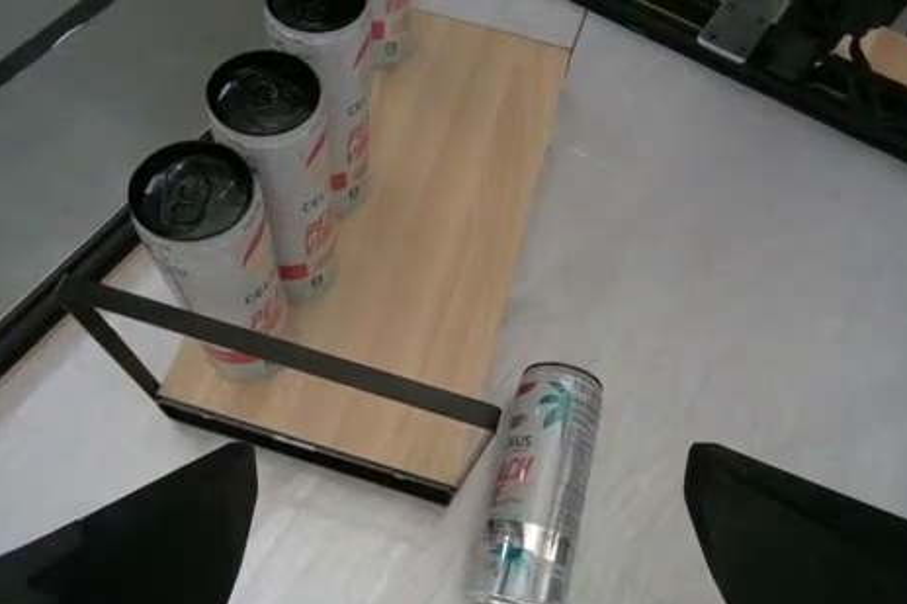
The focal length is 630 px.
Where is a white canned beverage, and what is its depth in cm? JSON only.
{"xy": [196, 198], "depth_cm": 27.5}
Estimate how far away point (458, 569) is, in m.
0.411
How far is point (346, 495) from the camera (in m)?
0.426
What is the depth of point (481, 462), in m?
0.441
